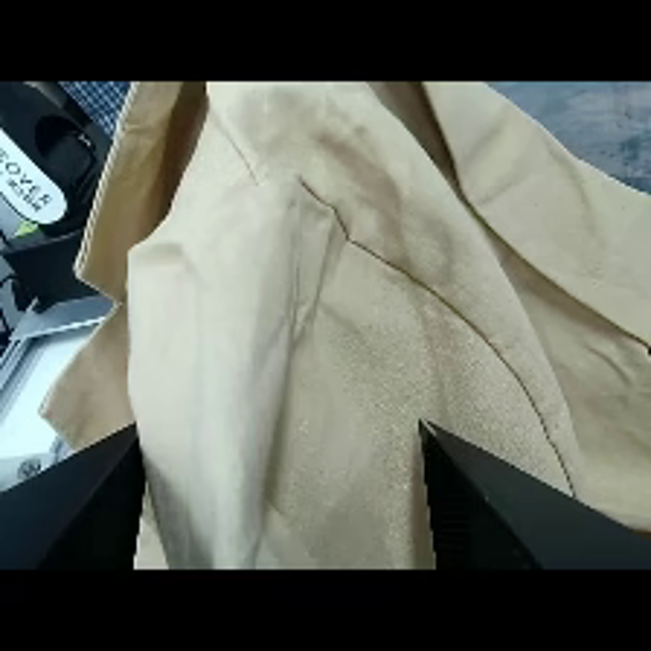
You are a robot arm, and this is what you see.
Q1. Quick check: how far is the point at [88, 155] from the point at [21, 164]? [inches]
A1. About 2.7 inches

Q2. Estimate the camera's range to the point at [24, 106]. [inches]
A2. About 23.8 inches

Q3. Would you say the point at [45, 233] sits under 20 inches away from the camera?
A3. No

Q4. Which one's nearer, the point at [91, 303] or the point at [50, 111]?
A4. The point at [50, 111]

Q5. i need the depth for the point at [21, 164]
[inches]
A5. About 24.7 inches

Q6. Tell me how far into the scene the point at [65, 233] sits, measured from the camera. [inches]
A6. About 27.0 inches

